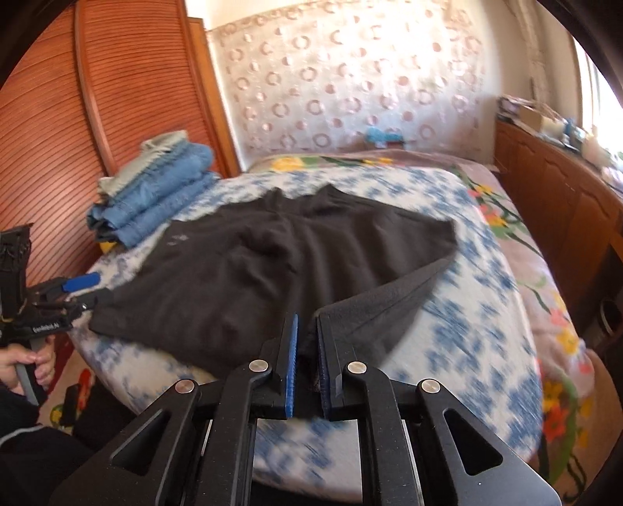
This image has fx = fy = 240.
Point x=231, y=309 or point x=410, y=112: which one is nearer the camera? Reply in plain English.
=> Point x=231, y=309 and point x=410, y=112 differ in depth, and the closer of them is point x=231, y=309.
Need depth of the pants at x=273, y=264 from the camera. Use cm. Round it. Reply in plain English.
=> The camera sees the pants at x=273, y=264 at a depth of 24 centimeters.
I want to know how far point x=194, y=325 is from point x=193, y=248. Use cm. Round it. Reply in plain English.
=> A straight line from point x=194, y=325 to point x=193, y=248 would be 13 centimeters long.
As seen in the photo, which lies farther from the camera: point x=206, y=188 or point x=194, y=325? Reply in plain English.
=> Between point x=206, y=188 and point x=194, y=325, the one lying at greater depth is point x=206, y=188.
